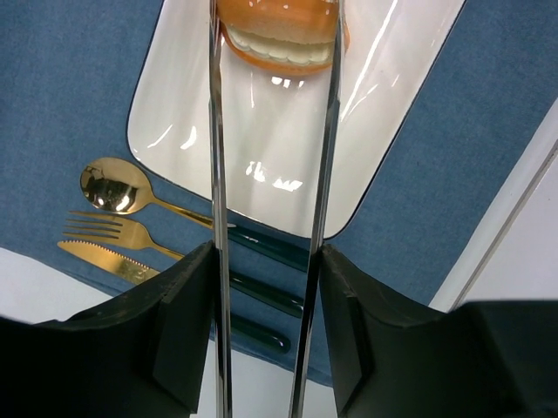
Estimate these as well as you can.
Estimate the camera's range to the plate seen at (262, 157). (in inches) Its depth is about 8.4 inches.
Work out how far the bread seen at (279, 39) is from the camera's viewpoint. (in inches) Roughly 6.8 inches.
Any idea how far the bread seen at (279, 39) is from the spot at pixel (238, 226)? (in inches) Approximately 5.1 inches.
